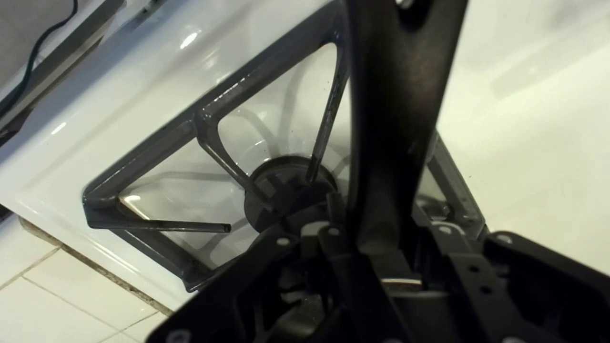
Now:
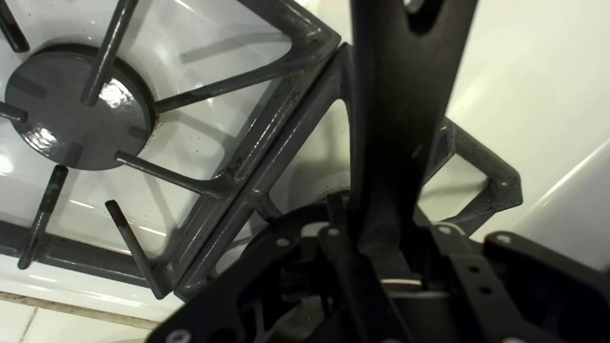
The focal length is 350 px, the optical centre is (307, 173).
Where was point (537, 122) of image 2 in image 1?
hidden
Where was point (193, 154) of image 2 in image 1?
hidden
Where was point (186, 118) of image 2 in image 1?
hidden
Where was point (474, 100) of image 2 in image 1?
hidden
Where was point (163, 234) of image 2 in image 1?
hidden
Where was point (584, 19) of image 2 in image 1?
out of view
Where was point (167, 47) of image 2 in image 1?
hidden
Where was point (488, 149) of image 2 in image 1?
hidden
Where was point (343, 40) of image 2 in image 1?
[484, 221]
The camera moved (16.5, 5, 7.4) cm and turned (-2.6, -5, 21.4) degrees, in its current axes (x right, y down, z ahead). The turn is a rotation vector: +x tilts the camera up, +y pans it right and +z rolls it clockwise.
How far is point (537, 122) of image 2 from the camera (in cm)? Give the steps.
In image 1: hidden, so can't triangulate
Estimated depth ≈ 29.6 cm
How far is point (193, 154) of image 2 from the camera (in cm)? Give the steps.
In image 1: hidden, so can't triangulate
Estimated depth ≈ 28.2 cm
